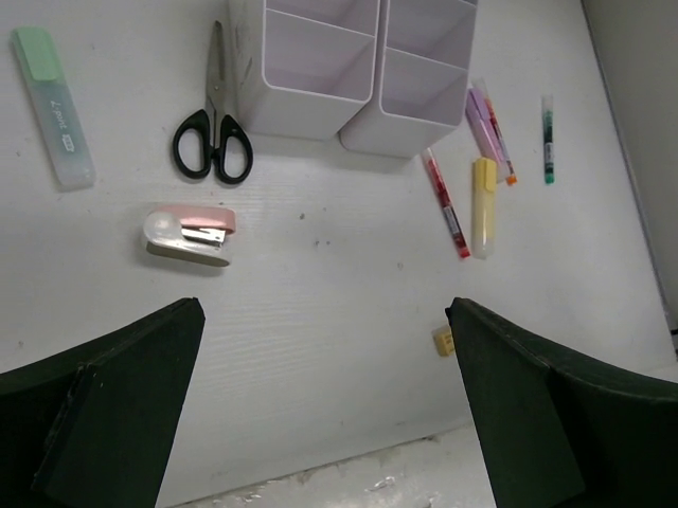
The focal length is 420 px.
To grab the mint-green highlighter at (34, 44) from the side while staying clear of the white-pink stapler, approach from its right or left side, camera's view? left
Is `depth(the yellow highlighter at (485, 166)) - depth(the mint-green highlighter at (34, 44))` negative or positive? positive
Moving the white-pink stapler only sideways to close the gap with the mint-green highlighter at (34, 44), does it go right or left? left
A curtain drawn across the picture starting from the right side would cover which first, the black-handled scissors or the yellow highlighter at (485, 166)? the yellow highlighter
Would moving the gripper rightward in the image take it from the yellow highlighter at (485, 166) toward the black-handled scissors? no
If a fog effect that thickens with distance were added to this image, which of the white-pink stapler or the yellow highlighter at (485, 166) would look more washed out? the yellow highlighter
